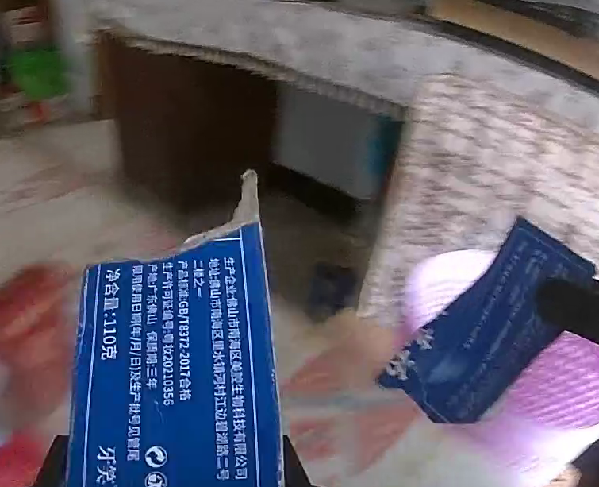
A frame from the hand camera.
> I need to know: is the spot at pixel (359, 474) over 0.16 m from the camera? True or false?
True
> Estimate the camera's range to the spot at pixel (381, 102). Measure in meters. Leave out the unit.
1.022
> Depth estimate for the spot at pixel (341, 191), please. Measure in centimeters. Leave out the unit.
192.2
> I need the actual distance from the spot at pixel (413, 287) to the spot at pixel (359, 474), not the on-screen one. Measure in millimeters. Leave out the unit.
161
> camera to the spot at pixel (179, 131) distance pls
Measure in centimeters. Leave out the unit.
157.9
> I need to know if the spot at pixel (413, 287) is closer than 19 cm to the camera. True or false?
False
